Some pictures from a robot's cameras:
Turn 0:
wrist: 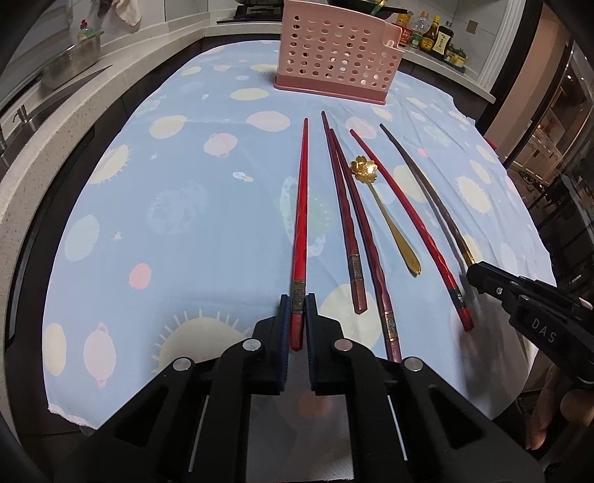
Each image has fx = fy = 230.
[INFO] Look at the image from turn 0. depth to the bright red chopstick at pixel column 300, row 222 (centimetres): 16.5
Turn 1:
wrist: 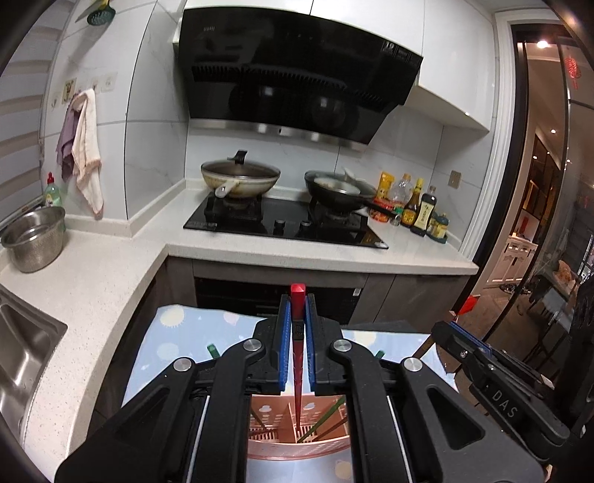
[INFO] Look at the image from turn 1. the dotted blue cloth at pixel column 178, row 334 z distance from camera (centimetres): 40.4
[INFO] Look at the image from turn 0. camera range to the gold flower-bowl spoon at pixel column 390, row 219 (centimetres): 18.1
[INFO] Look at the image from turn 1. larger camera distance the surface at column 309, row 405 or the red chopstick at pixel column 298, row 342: surface at column 309, row 405
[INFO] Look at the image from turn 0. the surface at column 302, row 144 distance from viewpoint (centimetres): 21.5
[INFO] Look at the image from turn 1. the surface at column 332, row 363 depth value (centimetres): 7.2
